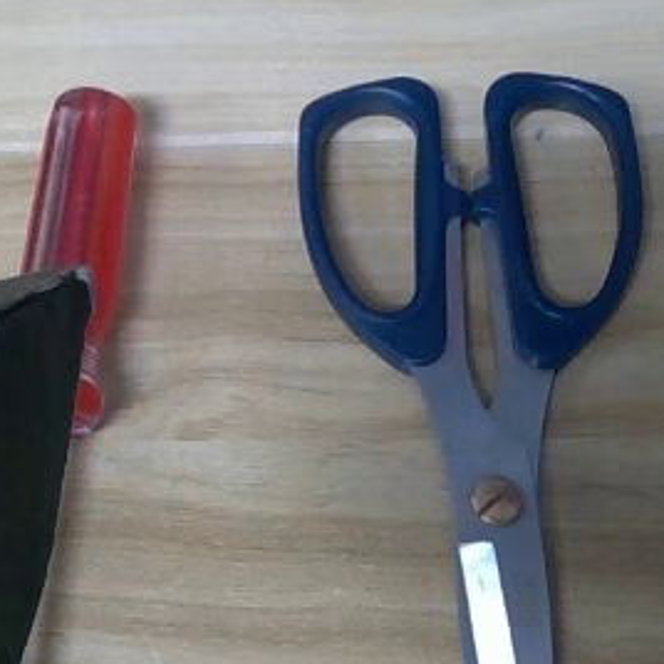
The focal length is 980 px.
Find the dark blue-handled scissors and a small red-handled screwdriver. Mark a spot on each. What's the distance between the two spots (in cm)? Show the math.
Dark blue-handled scissors: at (526, 305), depth ≈ 21.1 cm
Small red-handled screwdriver: at (87, 199), depth ≈ 22.4 cm
Gap in the image plane ≈ 10.1 cm
Depth gap = 22.4 - 21.1 = 1.3 cm
Straight-line distance = sqrt(gap in the image plane^2 + depth gap^2) = sqrt(10.1^2 + 1.3^2) = 10.2 cm
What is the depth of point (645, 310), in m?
0.22
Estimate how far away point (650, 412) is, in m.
0.20
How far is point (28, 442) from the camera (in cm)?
8.2
